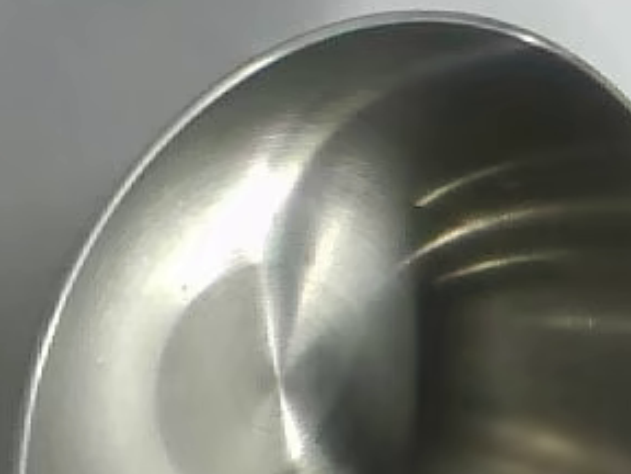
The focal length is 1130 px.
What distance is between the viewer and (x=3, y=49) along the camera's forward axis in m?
0.33

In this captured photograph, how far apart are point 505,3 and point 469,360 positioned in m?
0.13

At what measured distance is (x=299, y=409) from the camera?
0.35 m

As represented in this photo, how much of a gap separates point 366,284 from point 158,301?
6.6 cm

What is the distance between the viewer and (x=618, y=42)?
0.41 meters

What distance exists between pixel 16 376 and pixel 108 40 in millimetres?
102

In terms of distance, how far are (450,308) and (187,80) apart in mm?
107

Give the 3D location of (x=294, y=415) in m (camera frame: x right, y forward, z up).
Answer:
(-0.006, 0.347, -0.055)

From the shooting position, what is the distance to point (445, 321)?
34.5 centimetres

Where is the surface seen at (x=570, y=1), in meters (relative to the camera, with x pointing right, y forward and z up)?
(0.091, 0.404, 0.083)

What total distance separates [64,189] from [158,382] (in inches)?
2.47

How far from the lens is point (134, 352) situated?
0.32 meters

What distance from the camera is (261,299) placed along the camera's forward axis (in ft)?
1.12

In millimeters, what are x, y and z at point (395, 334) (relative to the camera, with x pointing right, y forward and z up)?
(25, 348, -30)

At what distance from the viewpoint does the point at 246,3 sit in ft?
1.18

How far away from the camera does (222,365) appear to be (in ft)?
1.11

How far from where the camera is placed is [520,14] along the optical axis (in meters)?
0.39
